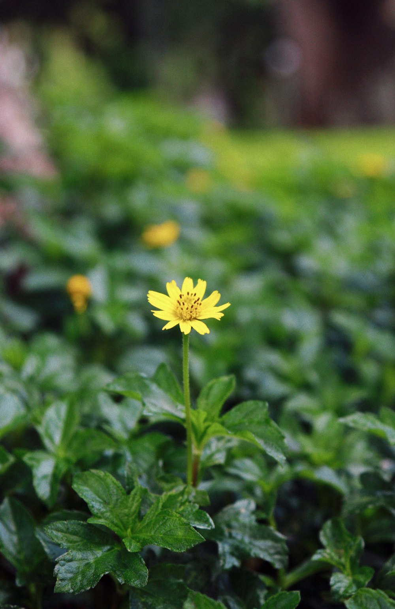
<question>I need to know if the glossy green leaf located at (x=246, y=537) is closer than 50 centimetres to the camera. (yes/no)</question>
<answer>yes</answer>
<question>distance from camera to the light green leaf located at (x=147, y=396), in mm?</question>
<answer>The light green leaf located at (x=147, y=396) sits about 250 millimetres away.</answer>
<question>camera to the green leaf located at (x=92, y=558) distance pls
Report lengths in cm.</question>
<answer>Looks like 22.7 centimetres.</answer>
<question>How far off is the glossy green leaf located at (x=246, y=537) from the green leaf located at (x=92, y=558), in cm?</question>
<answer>Approximately 5.4 centimetres.</answer>
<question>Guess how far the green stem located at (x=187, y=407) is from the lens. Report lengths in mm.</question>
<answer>Its depth is about 238 millimetres.</answer>
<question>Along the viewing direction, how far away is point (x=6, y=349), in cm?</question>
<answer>It's roughly 32.6 centimetres from the lens.</answer>
